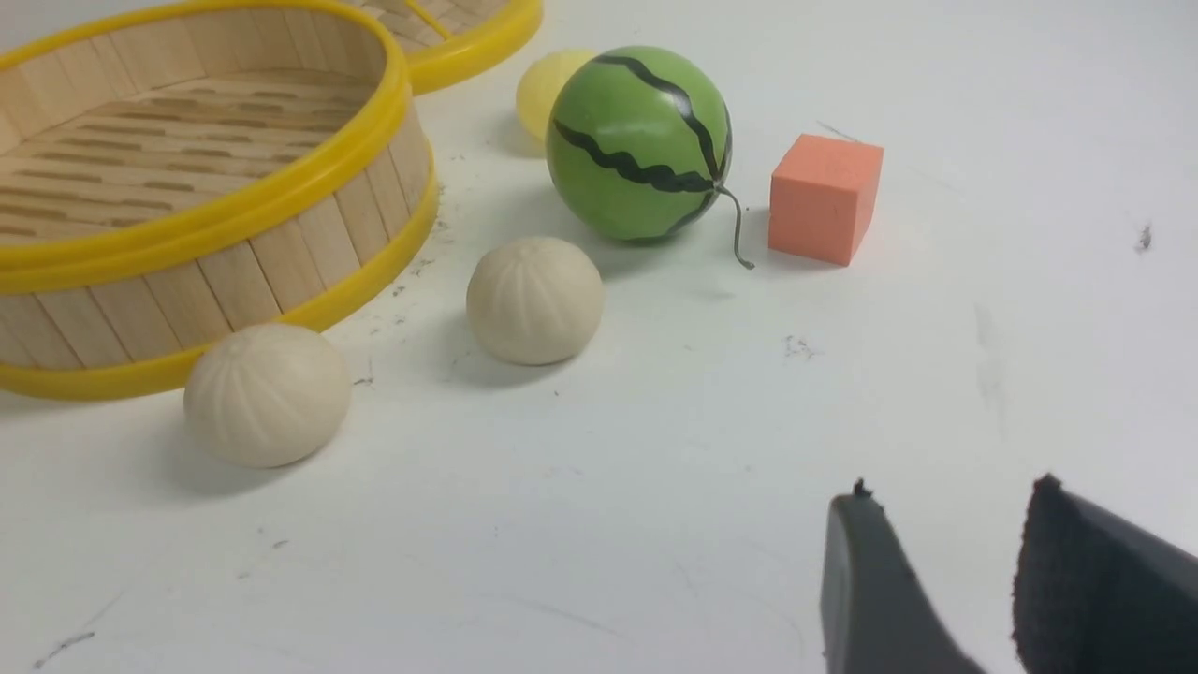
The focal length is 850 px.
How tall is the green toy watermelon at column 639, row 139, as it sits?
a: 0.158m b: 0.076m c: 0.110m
b
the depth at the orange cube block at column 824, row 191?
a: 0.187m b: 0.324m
b
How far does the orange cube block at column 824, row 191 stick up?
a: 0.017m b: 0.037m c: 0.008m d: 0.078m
b
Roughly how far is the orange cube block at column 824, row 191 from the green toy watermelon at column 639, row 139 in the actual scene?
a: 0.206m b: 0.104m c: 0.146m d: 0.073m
d
